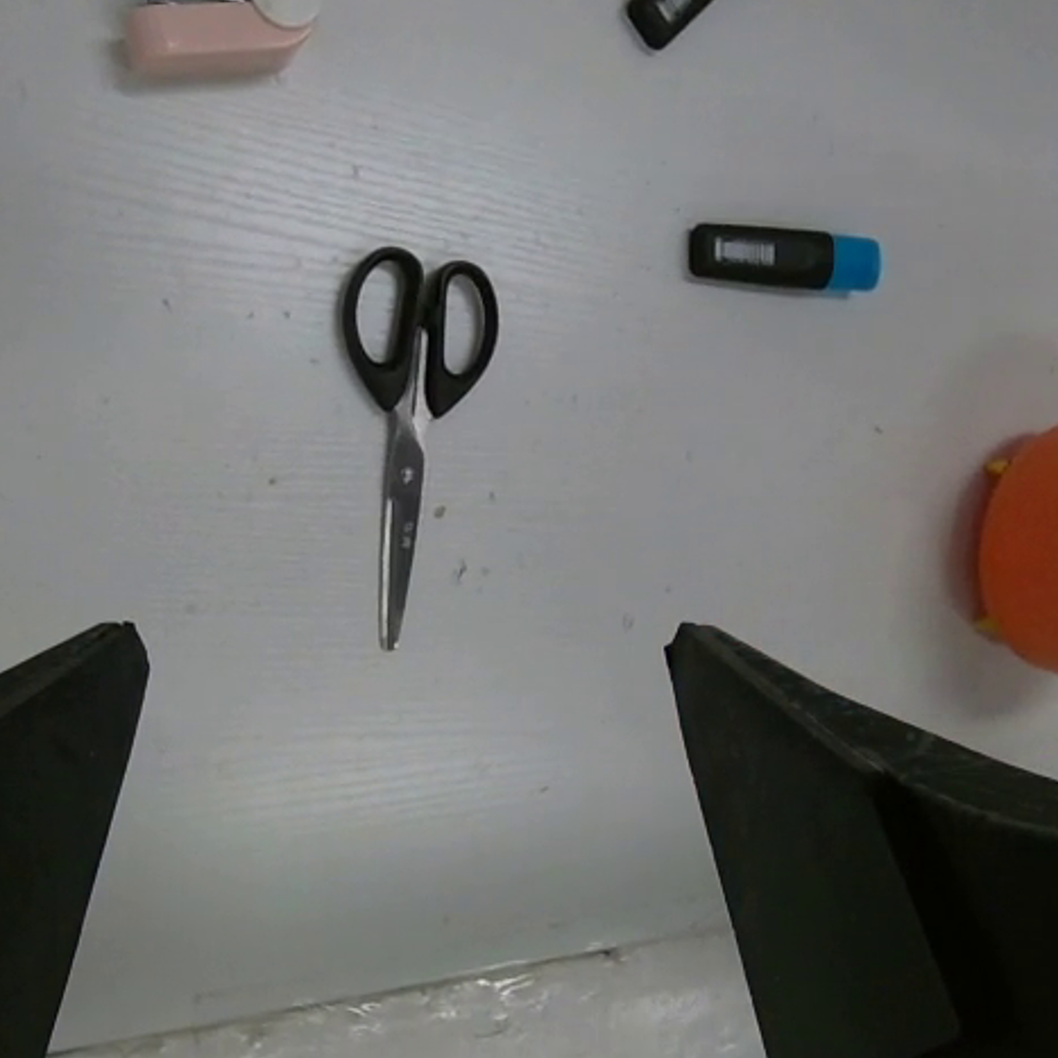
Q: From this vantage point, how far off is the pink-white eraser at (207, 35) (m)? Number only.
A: 0.288
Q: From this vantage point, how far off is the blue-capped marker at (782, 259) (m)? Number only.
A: 0.405
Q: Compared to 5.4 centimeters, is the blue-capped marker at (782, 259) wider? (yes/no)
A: no
